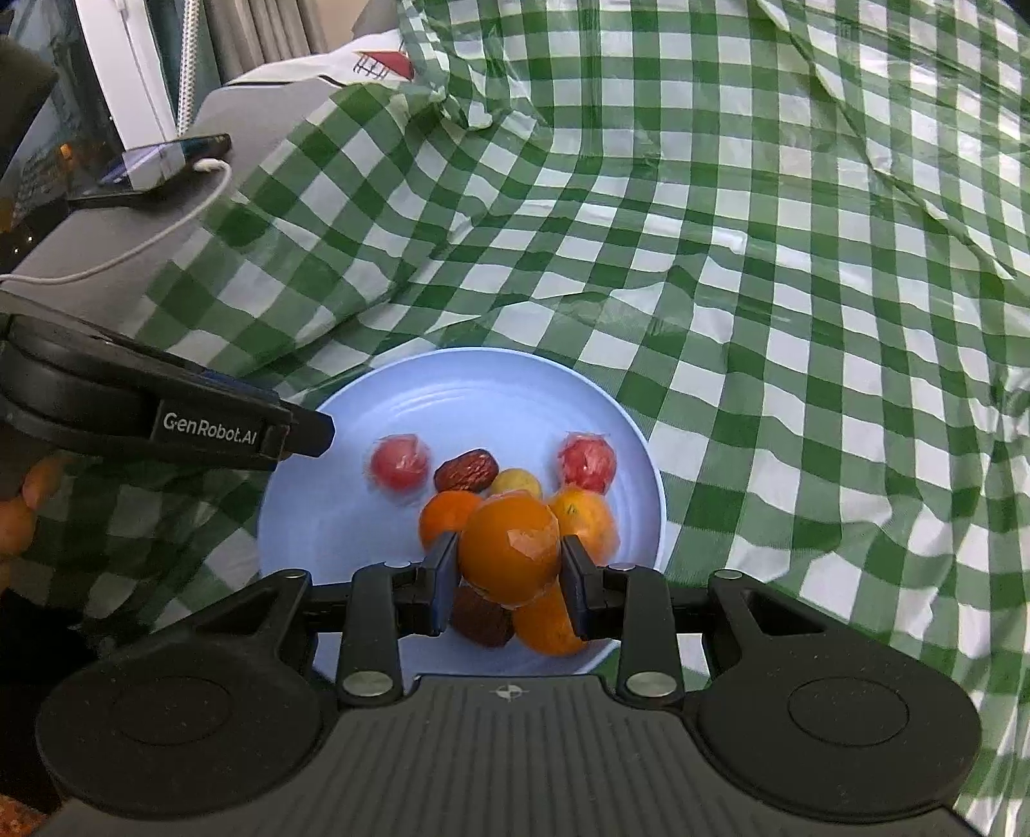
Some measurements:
Which statement about distance from the camera is false: the orange fruit at (509, 539) is nearer or the black phone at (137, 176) is nearer?

the black phone is nearer

Hit the green-and-white checked cloth at (759, 216) sideways toward the farthest side edge of the frame. Which way is that, right or left?

left

If an outpainting tool extended the scene outward past the orange fruit at (509, 539), away from the black phone, which border would grow, right or left?

right

After an up-down flip of the picture, where would the black phone sit relative to the orange fruit at (509, 539): right or left?

left

Which would a lidar pulse from the camera bounce back from sooner: the black phone or the orange fruit at (509, 539)?

the orange fruit

